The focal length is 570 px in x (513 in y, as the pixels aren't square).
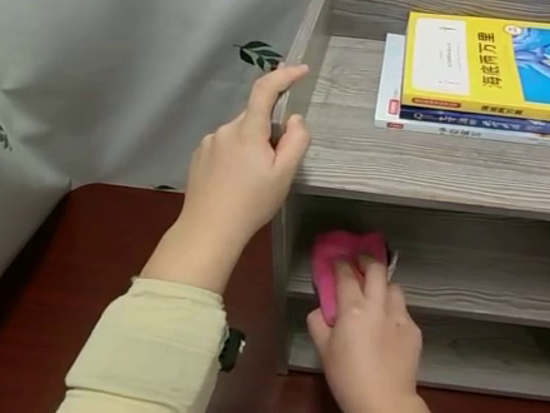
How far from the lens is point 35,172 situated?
0.707 metres

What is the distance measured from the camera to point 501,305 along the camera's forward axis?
52.0 cm

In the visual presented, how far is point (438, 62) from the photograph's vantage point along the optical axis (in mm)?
489

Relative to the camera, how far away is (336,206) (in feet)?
1.935

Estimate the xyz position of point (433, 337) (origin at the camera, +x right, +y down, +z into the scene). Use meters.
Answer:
(0.179, 0.163, 0.668)

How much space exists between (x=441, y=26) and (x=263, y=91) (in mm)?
251

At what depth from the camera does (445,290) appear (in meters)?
0.533

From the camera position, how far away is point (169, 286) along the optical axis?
36.4 cm

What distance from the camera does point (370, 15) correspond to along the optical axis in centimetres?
55.9

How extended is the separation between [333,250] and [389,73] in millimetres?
184

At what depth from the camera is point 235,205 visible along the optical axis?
369 mm

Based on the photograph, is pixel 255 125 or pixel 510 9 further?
pixel 510 9

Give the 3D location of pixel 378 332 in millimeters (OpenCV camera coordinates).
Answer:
(79, 104, 450)

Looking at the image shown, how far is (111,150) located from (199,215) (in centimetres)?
48.0

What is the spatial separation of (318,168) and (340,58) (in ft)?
0.591

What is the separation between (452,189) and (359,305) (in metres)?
0.122

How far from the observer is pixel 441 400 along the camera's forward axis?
624mm

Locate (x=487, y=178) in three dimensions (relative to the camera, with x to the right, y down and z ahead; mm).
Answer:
(162, -22, 427)

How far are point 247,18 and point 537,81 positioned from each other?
0.309 meters
